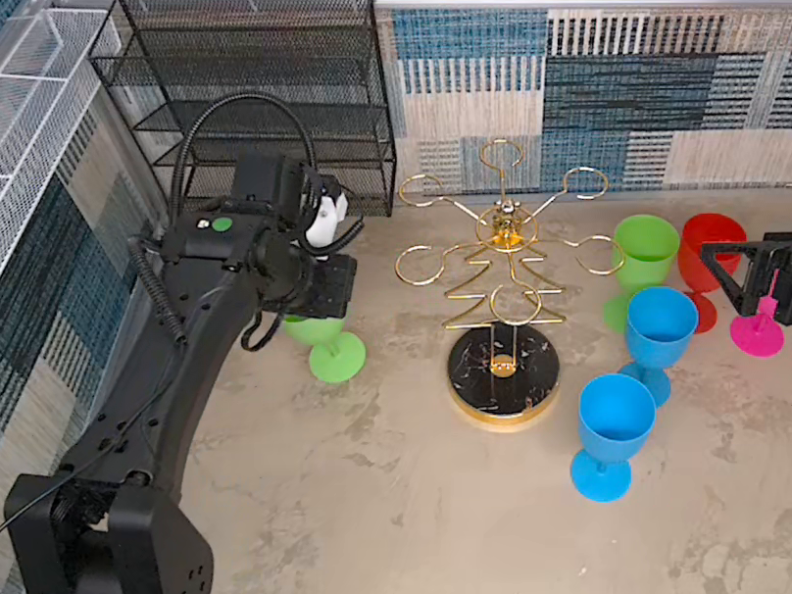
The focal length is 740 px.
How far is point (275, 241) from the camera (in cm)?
60.2
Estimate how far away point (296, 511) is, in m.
0.905
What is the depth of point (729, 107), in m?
1.147
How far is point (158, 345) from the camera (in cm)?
50.7
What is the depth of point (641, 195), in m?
1.260
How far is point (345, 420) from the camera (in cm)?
98.0
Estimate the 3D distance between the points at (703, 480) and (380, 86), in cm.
67.9
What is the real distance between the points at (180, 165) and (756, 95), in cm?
84.0
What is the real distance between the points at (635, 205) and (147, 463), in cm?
93.1
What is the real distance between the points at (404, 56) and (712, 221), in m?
0.488
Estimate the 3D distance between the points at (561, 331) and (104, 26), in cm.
70.2
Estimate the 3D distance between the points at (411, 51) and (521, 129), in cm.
21.8
